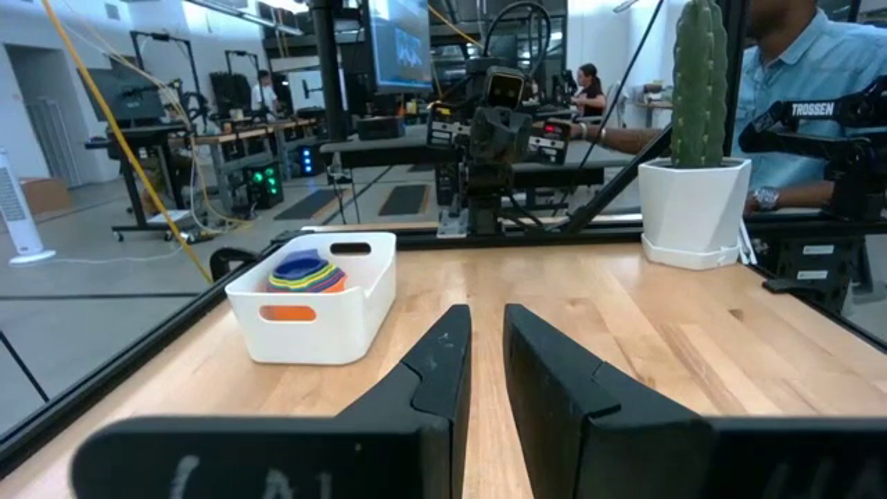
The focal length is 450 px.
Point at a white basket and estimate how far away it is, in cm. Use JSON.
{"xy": [327, 340], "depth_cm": 42.8}
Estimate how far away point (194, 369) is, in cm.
44.9
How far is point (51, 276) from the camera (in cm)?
324.0
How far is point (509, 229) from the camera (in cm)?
79.1
